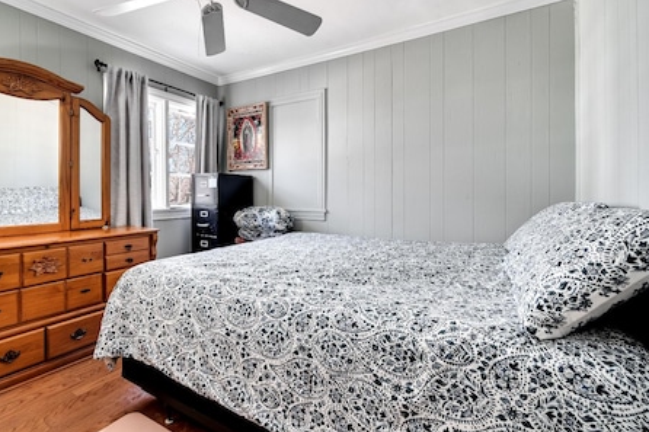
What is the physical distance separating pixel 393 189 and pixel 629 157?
1751 mm

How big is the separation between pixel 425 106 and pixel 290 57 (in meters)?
1.55

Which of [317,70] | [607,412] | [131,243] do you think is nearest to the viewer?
[607,412]

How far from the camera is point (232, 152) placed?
4156mm

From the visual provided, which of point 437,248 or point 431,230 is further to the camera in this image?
point 431,230

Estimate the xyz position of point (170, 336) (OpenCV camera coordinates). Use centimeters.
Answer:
(-72, 55, 155)

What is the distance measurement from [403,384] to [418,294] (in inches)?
16.8

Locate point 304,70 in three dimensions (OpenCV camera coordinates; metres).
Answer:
(-0.24, -1.63, 3.72)

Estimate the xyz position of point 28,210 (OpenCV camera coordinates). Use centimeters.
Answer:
(-215, -4, 222)

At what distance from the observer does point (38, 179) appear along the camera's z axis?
7.45 ft

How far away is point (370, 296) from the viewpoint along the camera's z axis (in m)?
1.44

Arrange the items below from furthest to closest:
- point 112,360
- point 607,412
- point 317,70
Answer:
point 317,70
point 112,360
point 607,412

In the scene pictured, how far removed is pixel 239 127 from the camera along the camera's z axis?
4.09 m

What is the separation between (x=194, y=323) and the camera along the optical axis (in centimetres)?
149

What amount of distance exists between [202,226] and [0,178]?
1.89 meters

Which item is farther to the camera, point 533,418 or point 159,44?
point 159,44

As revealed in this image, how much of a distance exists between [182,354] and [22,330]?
1.28 m

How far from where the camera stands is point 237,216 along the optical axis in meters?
3.70

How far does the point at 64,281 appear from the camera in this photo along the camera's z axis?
84.1 inches

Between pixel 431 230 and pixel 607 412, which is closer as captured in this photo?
pixel 607 412

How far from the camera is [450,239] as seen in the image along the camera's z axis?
3.22 metres

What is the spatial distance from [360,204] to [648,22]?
2321mm

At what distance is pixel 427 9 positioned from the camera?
9.30 feet
